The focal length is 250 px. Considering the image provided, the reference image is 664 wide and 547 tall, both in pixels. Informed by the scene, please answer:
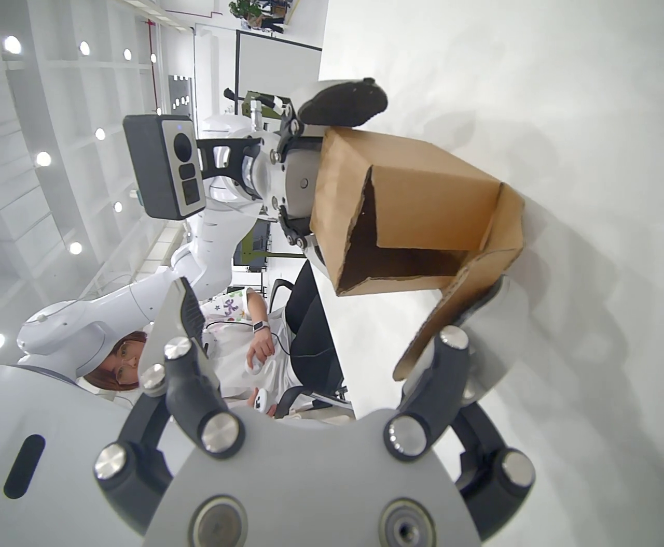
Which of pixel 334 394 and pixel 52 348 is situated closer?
pixel 52 348

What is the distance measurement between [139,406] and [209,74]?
7108 mm

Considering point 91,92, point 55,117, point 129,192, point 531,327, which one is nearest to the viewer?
point 531,327

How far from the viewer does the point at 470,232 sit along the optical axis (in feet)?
0.419

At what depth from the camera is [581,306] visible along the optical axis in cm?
9.3

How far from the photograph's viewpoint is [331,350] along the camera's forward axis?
0.767m

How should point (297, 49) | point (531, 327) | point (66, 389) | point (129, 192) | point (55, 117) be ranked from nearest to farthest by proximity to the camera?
point (531, 327) < point (66, 389) < point (297, 49) < point (55, 117) < point (129, 192)

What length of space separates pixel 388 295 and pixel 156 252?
270.61 inches

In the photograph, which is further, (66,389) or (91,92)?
(91,92)

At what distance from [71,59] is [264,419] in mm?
6458

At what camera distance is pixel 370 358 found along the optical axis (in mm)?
291

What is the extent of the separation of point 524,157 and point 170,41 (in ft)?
26.102

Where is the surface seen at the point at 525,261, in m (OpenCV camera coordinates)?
(0.102, 0.000, 0.117)

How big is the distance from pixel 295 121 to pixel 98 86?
6663 millimetres

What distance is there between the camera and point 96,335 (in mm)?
461

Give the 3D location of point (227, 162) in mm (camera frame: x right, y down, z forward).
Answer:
(-90, -95, 238)

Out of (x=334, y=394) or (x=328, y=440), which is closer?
(x=328, y=440)

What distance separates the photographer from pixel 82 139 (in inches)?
163.07

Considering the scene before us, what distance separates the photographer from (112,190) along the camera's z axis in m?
4.950

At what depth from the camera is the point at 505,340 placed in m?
0.077

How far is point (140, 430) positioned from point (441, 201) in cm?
14.2

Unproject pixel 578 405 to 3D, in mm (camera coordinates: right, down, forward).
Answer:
(108, 61, 91)

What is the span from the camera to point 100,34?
13.481ft
